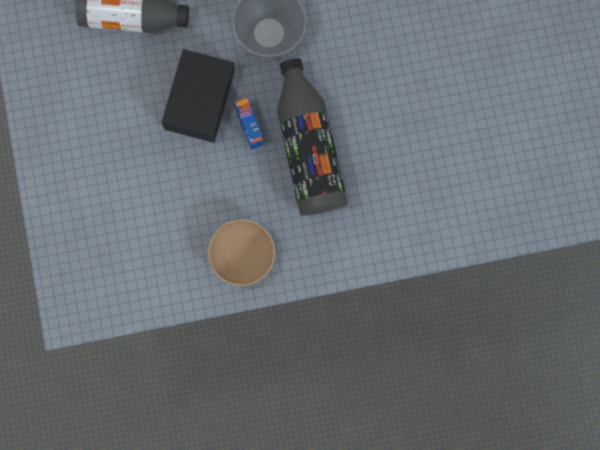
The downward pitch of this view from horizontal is 82 deg.
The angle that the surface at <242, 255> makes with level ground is 0 deg.
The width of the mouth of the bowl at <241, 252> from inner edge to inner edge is 83 mm.
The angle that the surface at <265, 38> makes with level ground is 0 deg.
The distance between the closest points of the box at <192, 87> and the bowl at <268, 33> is 24 mm.
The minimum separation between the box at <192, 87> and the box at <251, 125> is 14 mm.
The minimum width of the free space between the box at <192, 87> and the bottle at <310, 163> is 61 mm.
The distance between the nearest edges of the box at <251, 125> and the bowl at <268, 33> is 57 mm.
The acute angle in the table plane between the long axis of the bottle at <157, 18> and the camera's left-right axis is 5 deg.
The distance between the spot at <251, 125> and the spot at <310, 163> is 100 mm.
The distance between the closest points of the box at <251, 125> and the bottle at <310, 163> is 25 mm.
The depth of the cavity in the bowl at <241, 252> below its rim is 27 mm.
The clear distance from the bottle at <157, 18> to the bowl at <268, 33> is 63 mm.
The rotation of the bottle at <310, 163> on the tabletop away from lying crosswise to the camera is 78 deg.
